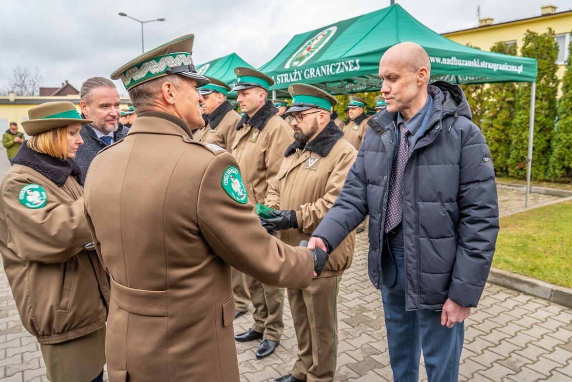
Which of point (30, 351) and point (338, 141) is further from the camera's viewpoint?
point (30, 351)

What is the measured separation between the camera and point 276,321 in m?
4.03

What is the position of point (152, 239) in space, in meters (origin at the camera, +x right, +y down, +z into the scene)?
(-0.47, 0.17, 1.53)

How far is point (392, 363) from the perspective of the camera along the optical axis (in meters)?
2.68

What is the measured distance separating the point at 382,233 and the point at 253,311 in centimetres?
286

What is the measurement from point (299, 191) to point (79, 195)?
4.97ft

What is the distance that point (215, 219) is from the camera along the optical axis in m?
1.52

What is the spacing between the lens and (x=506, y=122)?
40.9 feet

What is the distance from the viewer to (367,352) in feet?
12.6

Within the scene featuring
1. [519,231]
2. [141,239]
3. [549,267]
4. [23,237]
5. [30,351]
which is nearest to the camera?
[141,239]

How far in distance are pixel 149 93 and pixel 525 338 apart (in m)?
3.95

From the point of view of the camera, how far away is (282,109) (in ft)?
35.3

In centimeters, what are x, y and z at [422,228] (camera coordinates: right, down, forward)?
(71, 19, 227)

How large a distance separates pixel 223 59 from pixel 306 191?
11.6m

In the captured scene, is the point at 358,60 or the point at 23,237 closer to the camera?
the point at 23,237

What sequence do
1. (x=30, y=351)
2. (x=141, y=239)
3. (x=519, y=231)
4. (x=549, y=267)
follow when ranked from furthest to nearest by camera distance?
(x=519, y=231) > (x=549, y=267) > (x=30, y=351) > (x=141, y=239)

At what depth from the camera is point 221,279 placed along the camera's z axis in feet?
5.62

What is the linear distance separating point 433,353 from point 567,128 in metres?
11.1

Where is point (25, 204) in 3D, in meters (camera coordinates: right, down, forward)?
(-1.36, 0.07, 2.28)

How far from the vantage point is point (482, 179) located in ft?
7.08

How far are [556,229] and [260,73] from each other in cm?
551

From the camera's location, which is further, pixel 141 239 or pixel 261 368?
pixel 261 368

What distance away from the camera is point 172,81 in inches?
67.6
